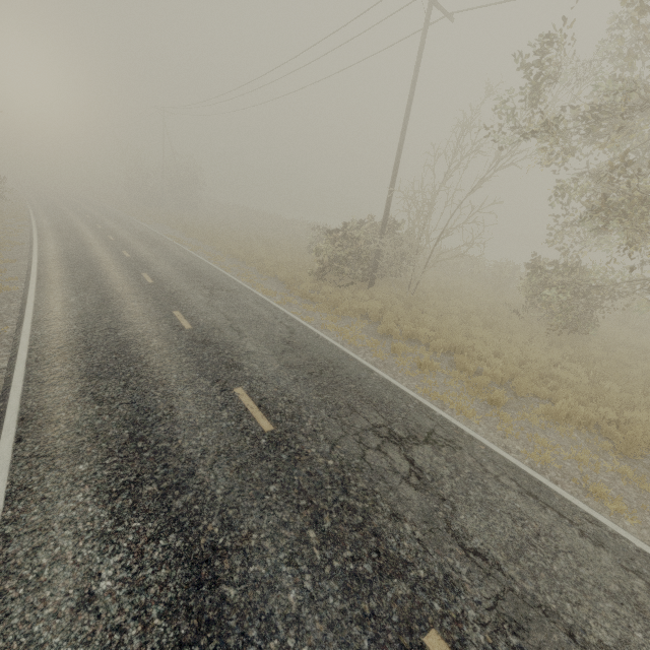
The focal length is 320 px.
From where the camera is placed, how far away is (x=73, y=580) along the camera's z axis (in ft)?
11.4

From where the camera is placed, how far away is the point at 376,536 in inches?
166

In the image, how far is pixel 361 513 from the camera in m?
4.50

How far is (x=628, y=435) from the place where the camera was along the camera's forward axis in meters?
6.88

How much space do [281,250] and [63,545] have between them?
2096cm

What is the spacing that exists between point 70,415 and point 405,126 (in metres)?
15.6

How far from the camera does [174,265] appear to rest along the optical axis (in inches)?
630

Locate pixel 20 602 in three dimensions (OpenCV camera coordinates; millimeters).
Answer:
(-3053, 2788, 3262)

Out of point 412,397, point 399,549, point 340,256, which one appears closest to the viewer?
point 399,549

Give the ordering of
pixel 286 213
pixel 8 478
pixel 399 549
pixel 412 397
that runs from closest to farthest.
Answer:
pixel 399 549
pixel 8 478
pixel 412 397
pixel 286 213

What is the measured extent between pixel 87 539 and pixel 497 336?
12.2 m

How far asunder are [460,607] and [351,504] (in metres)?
1.63

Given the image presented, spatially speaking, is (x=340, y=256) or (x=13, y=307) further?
(x=340, y=256)

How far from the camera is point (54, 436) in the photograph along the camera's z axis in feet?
17.3

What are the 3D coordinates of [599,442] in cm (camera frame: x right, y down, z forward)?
(602, 257, 712)

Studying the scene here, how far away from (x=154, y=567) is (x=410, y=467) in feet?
12.5

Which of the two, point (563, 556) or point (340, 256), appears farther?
point (340, 256)

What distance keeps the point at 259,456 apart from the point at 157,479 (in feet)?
4.81

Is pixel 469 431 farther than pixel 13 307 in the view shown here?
No

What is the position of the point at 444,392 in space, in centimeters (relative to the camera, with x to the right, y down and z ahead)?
(303, 171, 825)

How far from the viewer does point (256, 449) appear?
17.7 ft

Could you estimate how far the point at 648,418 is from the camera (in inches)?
304

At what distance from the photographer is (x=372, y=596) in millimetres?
3572
